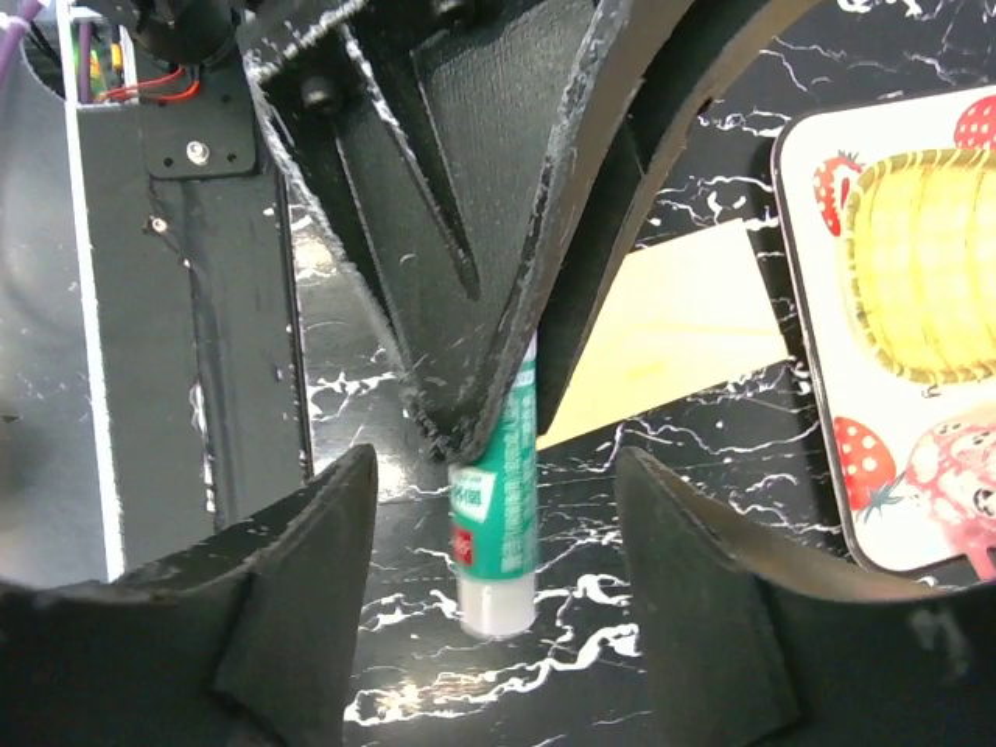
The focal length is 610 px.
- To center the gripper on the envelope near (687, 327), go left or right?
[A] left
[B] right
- B
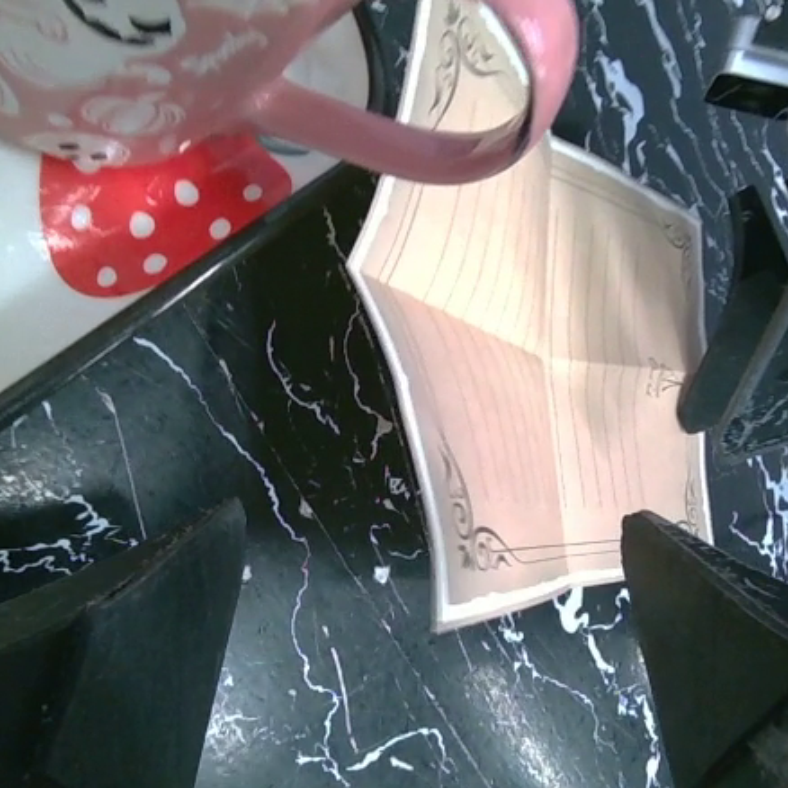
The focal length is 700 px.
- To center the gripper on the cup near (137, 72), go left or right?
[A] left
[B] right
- A
